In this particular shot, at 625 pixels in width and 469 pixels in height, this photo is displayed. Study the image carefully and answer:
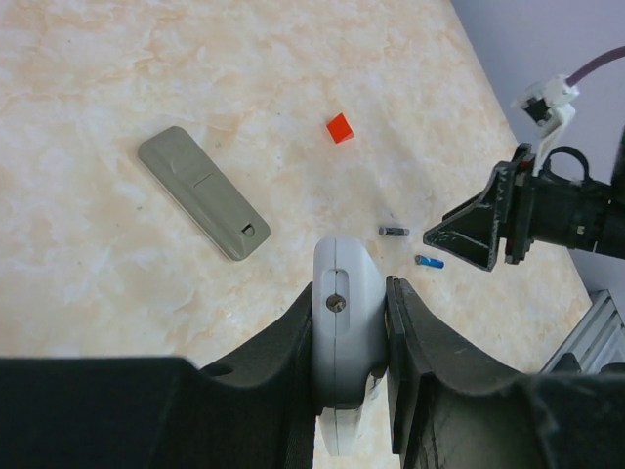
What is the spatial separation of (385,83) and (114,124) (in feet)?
1.181

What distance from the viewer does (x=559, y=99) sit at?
12.35 inches

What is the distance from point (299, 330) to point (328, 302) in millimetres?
15

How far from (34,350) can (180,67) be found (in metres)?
0.281

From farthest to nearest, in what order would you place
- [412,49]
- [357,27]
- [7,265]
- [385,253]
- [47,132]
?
[412,49]
[357,27]
[385,253]
[47,132]
[7,265]

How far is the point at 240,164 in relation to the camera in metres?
0.438

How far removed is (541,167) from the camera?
348mm

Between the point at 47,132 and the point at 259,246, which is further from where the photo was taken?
the point at 259,246

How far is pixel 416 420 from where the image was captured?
8.0 centimetres

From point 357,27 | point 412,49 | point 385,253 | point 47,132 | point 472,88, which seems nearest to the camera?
point 47,132

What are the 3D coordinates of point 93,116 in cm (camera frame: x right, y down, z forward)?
(-18.5, -10.0, 37.9)

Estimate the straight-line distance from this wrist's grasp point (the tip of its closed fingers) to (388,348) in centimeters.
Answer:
3.5

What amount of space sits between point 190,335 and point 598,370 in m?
0.669

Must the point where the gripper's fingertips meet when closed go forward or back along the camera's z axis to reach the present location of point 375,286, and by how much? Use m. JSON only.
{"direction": "back", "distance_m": 0.030}

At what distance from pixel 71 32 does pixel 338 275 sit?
0.397m

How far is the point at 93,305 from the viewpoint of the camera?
1.117 ft

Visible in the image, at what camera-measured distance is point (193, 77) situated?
1.439 ft

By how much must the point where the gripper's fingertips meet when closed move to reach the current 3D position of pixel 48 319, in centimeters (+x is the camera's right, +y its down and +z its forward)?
(-20.6, 4.2, 17.6)

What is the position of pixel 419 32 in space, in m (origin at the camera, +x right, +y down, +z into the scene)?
(0.174, -0.328, 0.668)

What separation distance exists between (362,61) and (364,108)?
0.078m

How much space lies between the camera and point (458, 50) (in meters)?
0.717

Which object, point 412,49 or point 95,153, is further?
point 412,49

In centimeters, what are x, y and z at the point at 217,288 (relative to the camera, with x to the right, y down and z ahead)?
(-8.4, 4.9, 39.1)

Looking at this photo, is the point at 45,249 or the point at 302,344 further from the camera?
the point at 45,249

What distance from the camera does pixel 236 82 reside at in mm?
463

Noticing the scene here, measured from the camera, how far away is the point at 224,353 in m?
0.378

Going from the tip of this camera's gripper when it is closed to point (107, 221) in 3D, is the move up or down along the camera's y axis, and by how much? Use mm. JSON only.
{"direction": "up", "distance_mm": 30}
